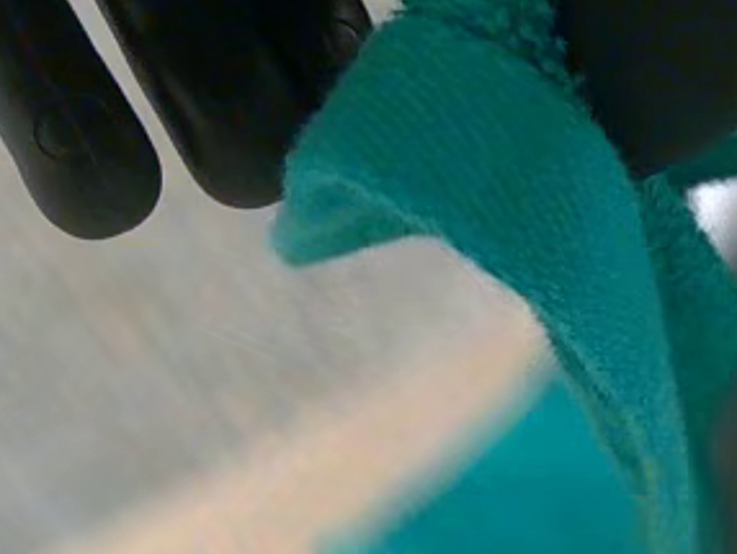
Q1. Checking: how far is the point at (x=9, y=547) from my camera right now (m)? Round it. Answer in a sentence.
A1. The point at (x=9, y=547) lies at roughly 0.62 m from the camera.

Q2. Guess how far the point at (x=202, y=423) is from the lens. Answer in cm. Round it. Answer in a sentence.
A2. In this image, the depth of the point at (x=202, y=423) is roughly 63 cm.

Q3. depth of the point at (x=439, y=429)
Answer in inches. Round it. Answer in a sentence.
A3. The z-distance from the camera to the point at (x=439, y=429) is 15 in.

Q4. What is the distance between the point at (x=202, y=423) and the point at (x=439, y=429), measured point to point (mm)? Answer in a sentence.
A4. As the crow flies, the point at (x=202, y=423) to the point at (x=439, y=429) is 286 mm.

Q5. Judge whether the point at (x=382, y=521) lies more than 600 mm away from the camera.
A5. no

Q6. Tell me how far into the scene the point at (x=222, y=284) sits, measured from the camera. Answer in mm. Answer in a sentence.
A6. The point at (x=222, y=284) sits 620 mm from the camera.

